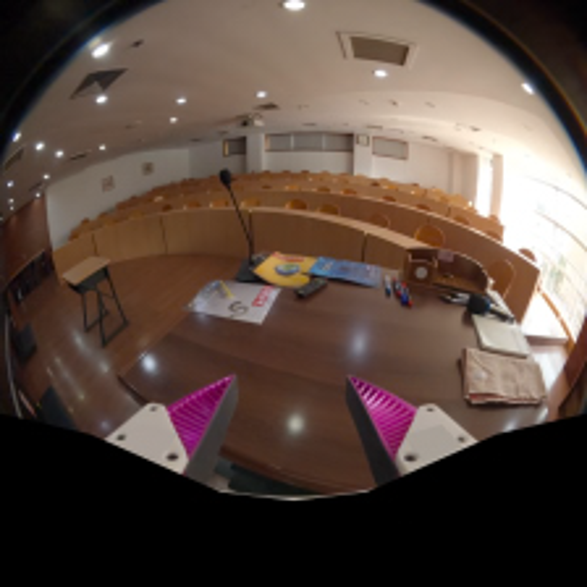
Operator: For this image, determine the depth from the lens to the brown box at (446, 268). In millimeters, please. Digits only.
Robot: 833
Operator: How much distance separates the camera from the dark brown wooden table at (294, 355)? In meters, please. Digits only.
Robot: 0.537
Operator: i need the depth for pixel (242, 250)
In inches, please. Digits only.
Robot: 131.2
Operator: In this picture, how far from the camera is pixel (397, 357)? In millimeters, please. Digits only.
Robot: 516
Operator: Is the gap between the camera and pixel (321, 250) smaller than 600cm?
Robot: yes
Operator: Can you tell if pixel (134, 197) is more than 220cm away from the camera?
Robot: yes
